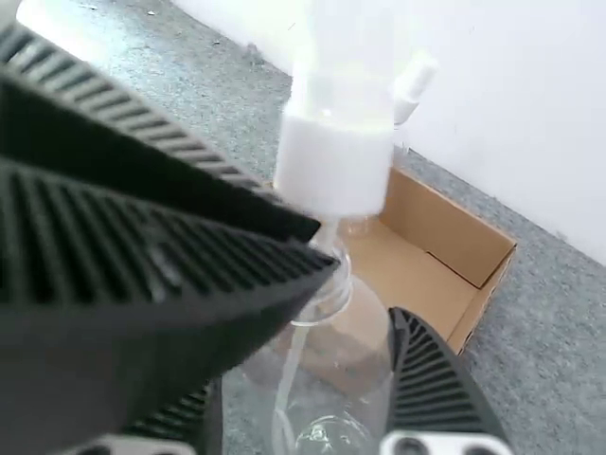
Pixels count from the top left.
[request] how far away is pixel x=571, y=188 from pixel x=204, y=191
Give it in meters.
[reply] 0.448
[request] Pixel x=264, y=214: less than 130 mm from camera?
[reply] Yes
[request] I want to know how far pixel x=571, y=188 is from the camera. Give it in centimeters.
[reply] 42.2
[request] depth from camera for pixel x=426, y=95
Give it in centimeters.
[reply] 46.4
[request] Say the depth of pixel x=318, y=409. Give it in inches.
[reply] 4.2
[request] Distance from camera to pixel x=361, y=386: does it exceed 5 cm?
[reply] Yes
